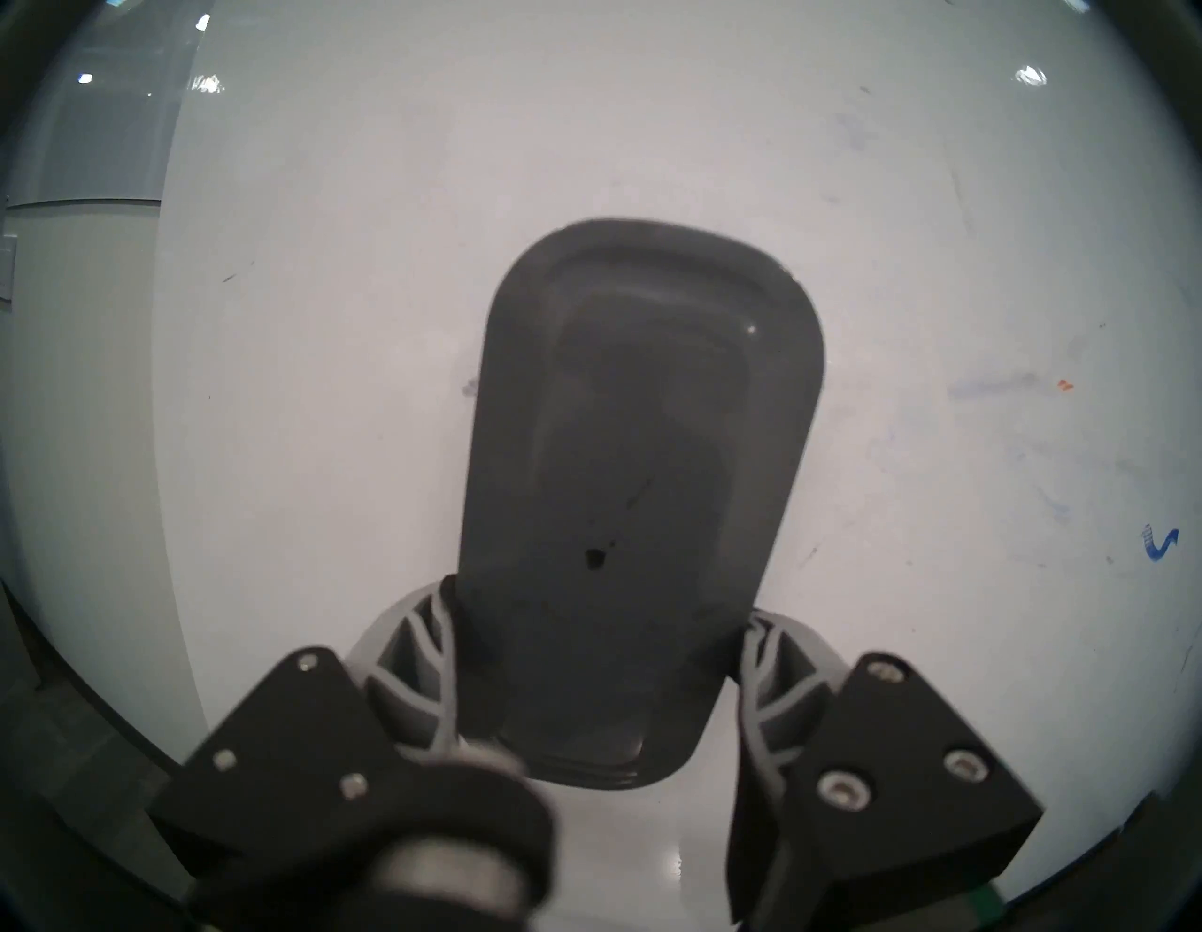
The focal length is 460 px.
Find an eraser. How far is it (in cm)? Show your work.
Location: (641, 481)
Edges: (466, 482), (778, 529)
Size in pixels = sqrt((778 - 466)^2 + (529 - 482)^2) = 316 px
Actual size: about 6.4 cm
Depth = focal length * actual size / size in pixels = 460 * 6.4 / 316 = 9.3 cm
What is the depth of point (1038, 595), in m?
0.098
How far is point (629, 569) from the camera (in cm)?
9.1
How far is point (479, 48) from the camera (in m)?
0.082
